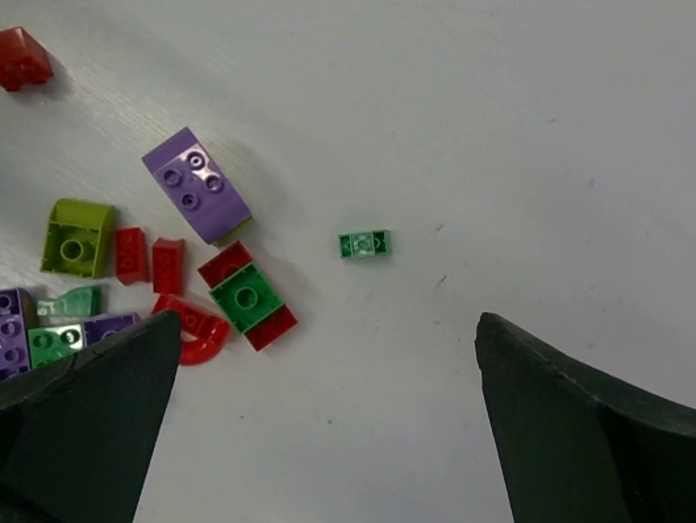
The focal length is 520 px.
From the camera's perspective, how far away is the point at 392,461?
355 mm

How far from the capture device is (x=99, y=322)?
310 millimetres

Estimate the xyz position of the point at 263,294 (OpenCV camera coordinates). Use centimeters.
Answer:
(-5.0, 2.0, 30.9)

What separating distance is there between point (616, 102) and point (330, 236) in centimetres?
23.5

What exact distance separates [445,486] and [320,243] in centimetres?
19.0

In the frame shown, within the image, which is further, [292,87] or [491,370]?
[292,87]

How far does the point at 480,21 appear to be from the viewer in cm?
36.7

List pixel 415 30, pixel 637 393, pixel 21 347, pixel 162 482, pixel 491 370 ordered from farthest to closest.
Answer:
pixel 415 30 → pixel 162 482 → pixel 21 347 → pixel 491 370 → pixel 637 393

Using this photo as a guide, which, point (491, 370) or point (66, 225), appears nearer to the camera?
point (491, 370)

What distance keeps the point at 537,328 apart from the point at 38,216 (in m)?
0.34

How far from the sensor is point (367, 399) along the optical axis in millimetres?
353

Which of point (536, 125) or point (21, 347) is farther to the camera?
point (536, 125)

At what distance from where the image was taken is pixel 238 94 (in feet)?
1.13

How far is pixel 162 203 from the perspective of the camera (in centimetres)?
33.6

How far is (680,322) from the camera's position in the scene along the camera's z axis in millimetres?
386

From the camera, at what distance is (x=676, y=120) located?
1.270 ft

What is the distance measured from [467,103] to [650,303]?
201mm

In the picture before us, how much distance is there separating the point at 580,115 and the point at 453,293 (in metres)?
0.16

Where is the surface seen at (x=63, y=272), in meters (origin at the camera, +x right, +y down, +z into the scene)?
(-0.171, 0.006, 0.307)

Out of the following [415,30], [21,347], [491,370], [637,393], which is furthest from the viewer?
[415,30]

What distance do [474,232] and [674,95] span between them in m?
0.19

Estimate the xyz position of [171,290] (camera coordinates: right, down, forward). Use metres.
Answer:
(-0.113, 0.018, 0.329)

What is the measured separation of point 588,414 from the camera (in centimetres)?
8.1
